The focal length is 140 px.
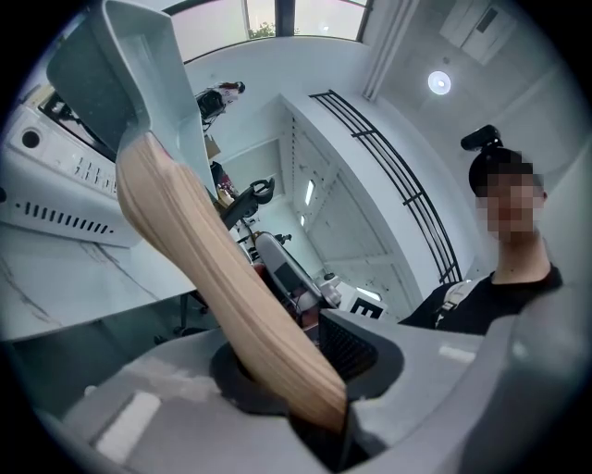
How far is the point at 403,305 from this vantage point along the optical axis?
2384mm

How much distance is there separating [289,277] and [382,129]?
11.245ft

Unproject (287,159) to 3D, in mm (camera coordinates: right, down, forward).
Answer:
(-328, -2322, 3780)

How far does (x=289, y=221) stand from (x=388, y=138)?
3.29 m

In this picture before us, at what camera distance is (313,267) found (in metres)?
4.20

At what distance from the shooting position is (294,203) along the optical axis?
4.24m

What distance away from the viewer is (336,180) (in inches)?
102.69

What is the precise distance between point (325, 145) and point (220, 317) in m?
2.58

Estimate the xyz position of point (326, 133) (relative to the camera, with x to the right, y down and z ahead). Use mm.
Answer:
(465, -1705, 1935)

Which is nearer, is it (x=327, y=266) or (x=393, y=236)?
(x=393, y=236)

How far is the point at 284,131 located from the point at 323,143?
63.68 inches

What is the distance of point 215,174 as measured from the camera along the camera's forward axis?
2.68 metres

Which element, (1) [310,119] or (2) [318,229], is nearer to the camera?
(1) [310,119]

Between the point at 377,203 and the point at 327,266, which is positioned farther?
the point at 327,266

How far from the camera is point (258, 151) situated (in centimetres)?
316.0

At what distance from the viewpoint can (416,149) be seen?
6.717 ft

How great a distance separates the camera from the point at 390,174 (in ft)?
6.57
